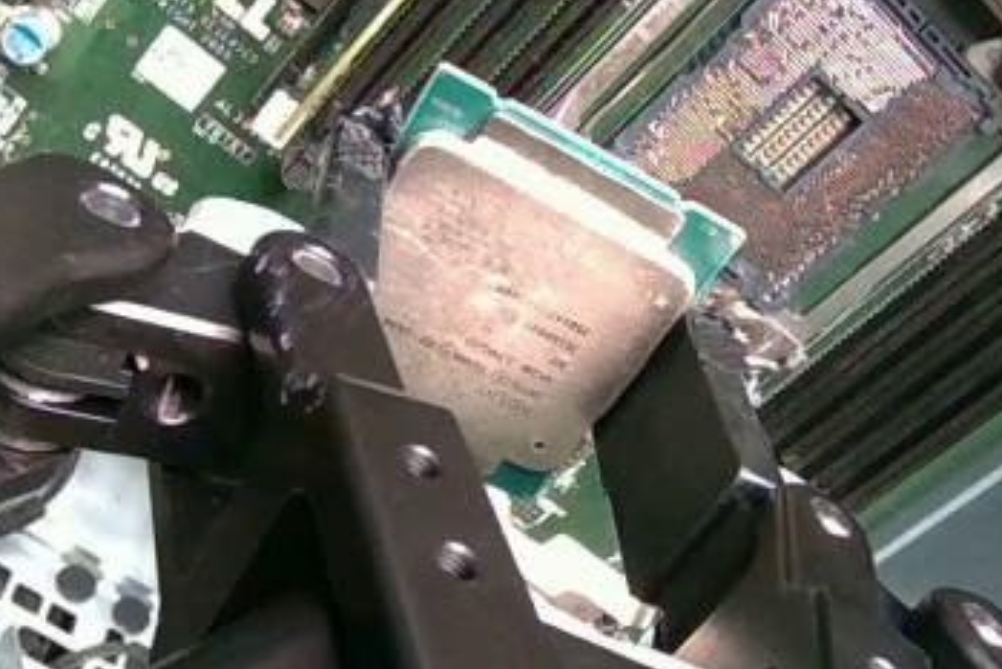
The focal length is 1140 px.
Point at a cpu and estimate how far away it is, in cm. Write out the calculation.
Location: (529, 305)
Endpoints: (380, 218), (641, 369)
Size in the image = √((641 − 380)² + (369 − 218)²) = 302 px
Real size ≈ 4.0 cm
Depth = focal length × real size / size in the image = 1140 × 4.0 / 302 = 15.1 cm
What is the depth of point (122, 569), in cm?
29.1
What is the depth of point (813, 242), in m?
0.226
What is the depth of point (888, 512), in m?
0.260
